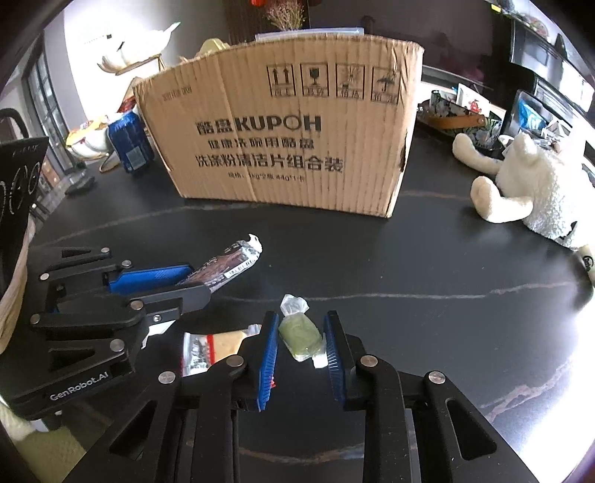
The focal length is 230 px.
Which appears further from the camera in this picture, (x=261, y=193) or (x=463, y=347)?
(x=261, y=193)

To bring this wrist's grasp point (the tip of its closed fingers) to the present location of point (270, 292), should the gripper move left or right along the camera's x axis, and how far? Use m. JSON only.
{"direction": "left", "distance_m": 0.023}

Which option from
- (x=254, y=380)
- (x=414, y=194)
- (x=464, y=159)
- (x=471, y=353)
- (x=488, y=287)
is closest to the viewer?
(x=254, y=380)

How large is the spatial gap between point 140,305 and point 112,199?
32.7 cm

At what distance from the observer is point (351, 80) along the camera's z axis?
0.345ft

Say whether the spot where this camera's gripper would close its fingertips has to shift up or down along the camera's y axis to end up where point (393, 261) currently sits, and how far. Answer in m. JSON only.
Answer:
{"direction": "up", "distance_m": 0.032}

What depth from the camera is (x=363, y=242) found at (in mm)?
186

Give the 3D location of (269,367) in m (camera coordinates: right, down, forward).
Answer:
(-0.013, 0.045, 0.084)

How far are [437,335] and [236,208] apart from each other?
0.213m

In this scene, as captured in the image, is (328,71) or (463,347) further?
(463,347)

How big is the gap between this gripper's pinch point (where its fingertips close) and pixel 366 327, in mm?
47

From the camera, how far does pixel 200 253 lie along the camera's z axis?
193 millimetres

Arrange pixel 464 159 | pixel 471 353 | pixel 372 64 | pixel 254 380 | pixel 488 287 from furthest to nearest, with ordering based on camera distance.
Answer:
pixel 464 159, pixel 488 287, pixel 471 353, pixel 372 64, pixel 254 380

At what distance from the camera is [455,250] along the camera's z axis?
174 millimetres

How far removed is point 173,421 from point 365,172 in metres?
0.184

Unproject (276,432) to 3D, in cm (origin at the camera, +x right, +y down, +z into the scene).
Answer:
(-1.5, 10.7, 10.8)

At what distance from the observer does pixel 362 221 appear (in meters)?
0.200

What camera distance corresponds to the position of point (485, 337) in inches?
4.95

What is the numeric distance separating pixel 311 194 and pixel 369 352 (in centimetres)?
13.6

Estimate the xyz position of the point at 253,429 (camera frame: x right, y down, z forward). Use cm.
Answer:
(-3.0, 10.7, 11.0)

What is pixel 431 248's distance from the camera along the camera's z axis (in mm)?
178

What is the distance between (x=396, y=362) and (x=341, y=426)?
5.4 centimetres

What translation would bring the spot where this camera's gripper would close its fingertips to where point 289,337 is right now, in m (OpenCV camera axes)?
(-0.007, 0.008, -0.011)

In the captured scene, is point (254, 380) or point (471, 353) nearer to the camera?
point (254, 380)

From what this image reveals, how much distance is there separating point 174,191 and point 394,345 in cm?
29.6

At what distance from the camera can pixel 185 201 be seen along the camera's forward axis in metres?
0.242

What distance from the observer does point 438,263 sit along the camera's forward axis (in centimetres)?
16.8
